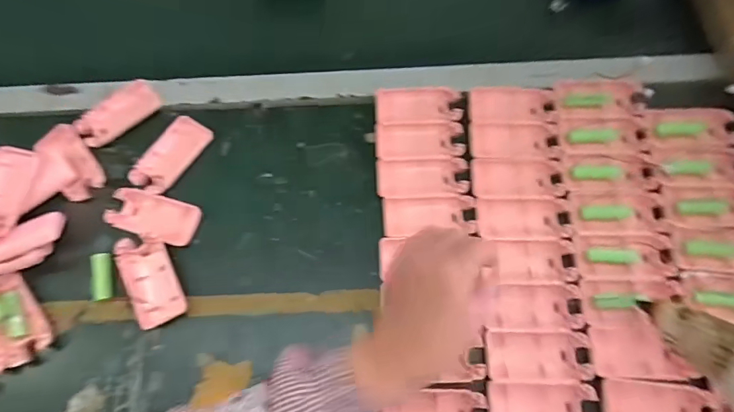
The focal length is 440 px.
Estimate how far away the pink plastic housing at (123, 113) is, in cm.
51.7
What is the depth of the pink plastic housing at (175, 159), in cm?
49.1
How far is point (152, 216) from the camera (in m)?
0.463
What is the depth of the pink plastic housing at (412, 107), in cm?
50.2
